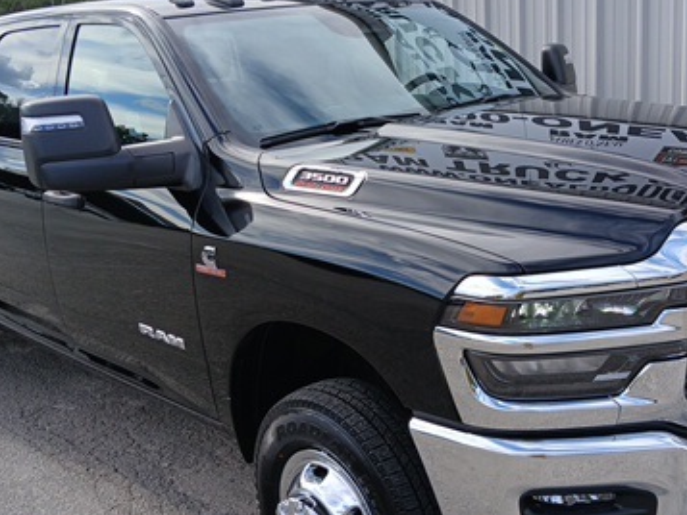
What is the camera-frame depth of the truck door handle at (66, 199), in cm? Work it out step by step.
Edges: (42, 195), (84, 203)
Physical size parallel to the image plane ≈ 16.6 cm
Apparent size = √((84 − 42)² + (203 − 195)²) = 43 px
Focal length ≈ 920 px
Distance = focal length × physical size / apparent size = 920 × 16.6 / 43 = 355.2 cm
